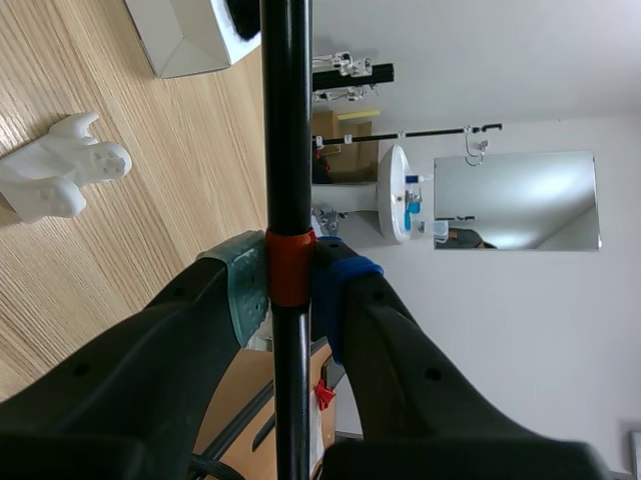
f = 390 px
* **farther item, the spot at pixel (373, 24) vs the spot at pixel (621, 174):** spot at pixel (621, 174)
* **which nearer the spot at pixel (29, 213) or the spot at pixel (547, 333):** spot at pixel (29, 213)
* **the spot at pixel (547, 333) distance from the spot at pixel (194, 54) (cm):** 249
* **camera depth of the spot at pixel (604, 132) (cm):** 229
* **the spot at pixel (194, 54) distance from viewpoint (cm):** 34
* **distance between the spot at pixel (333, 424) and the spot at pixel (29, 213) (cm):** 90
* **the spot at pixel (333, 424) distance to camera (cm):** 97
